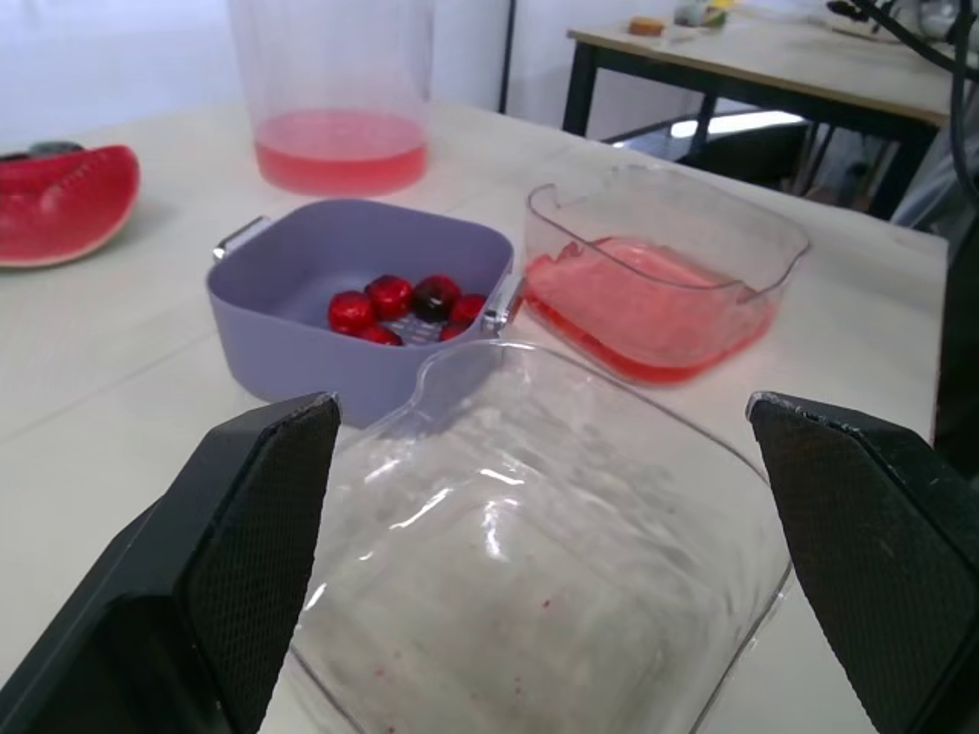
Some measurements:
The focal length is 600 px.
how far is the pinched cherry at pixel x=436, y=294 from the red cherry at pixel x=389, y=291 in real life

29mm.

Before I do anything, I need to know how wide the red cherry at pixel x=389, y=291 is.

27mm.

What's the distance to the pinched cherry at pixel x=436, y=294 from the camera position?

371mm.

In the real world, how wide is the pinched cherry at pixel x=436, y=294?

26mm.

